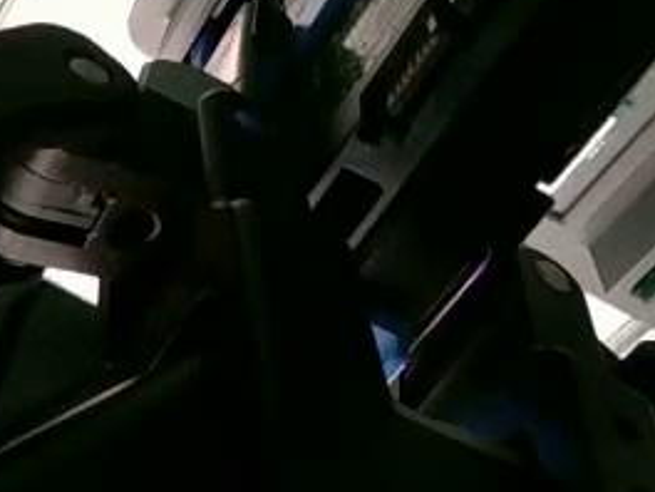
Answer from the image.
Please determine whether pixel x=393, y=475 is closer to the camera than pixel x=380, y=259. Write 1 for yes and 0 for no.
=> 1
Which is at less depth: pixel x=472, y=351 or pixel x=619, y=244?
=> pixel x=472, y=351
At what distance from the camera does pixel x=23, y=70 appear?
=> 4.0 inches
